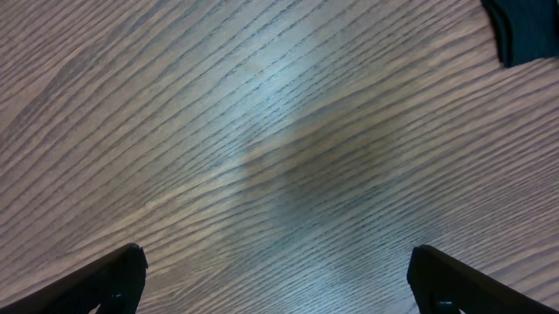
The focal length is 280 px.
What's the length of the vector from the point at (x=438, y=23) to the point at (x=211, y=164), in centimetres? 18.0 cm
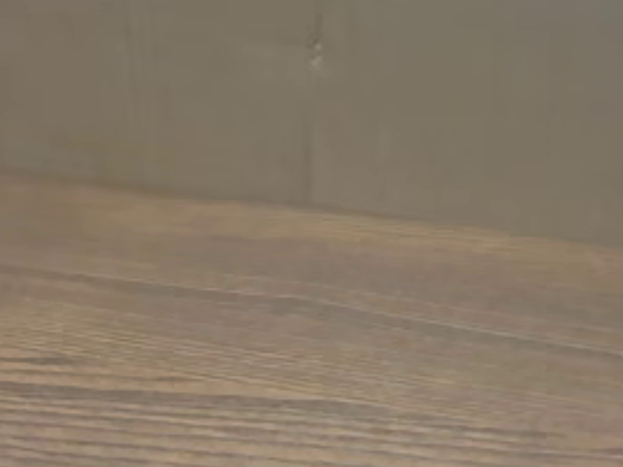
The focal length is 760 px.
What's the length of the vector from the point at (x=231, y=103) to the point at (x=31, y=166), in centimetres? 19.9 cm
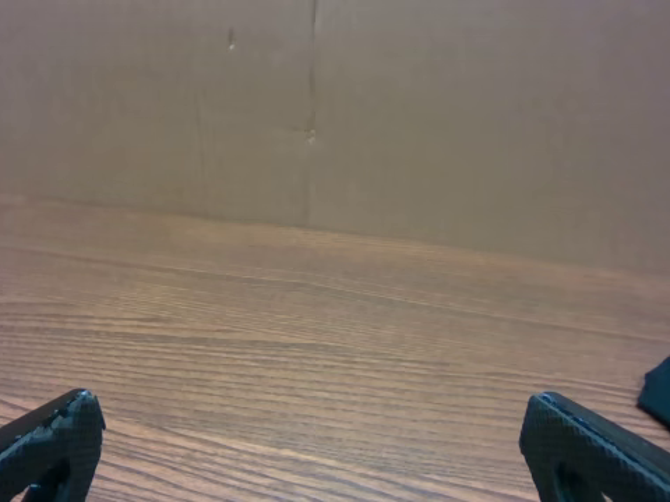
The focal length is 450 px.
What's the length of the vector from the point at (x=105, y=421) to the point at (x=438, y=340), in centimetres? 29.1 cm
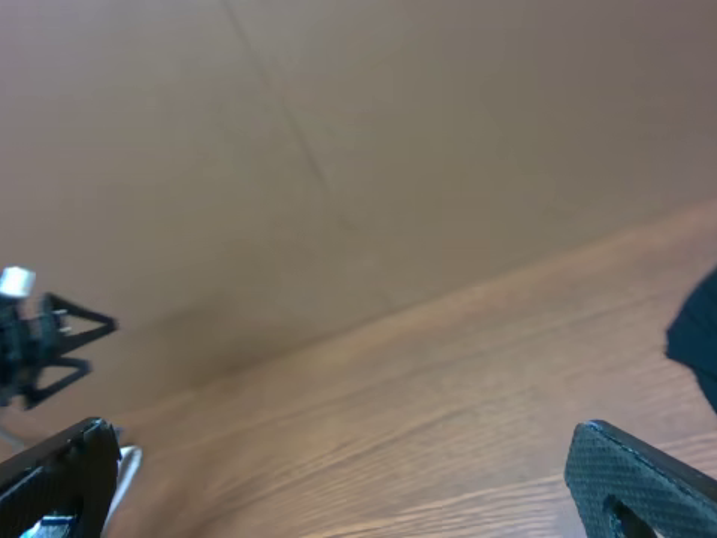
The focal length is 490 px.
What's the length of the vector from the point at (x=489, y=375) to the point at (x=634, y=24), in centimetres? 49.9 cm
